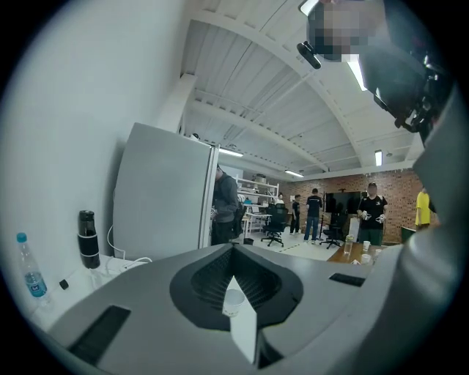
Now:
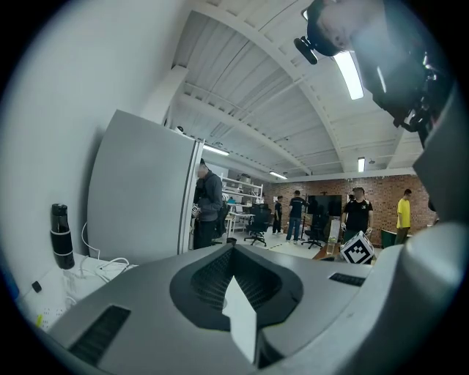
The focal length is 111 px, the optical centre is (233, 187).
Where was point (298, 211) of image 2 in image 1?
[316, 210]
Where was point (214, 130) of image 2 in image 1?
[227, 133]
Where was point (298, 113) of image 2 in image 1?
[310, 109]
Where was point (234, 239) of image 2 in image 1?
[251, 240]
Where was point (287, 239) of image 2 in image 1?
[305, 239]
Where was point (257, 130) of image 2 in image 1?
[270, 129]
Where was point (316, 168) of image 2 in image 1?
[333, 164]
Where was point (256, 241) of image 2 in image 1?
[274, 241]
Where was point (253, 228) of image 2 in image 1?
[270, 229]
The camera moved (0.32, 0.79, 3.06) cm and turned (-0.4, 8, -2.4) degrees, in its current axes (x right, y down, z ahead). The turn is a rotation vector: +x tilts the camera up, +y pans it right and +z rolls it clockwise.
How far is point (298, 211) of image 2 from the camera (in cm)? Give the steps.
In image 1: (316, 210)
Lens distortion: too large to triangulate
Depth ≈ 318.4 cm
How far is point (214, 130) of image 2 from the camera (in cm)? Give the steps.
In image 1: (227, 133)
Lens distortion: small
Without the rotation = (227, 133) rotated by (0.4, -8, 2.4) degrees = (214, 131)
Disparity in y = 131 - 130 = 1 px, too small to triangulate
Depth ≈ 282.1 cm
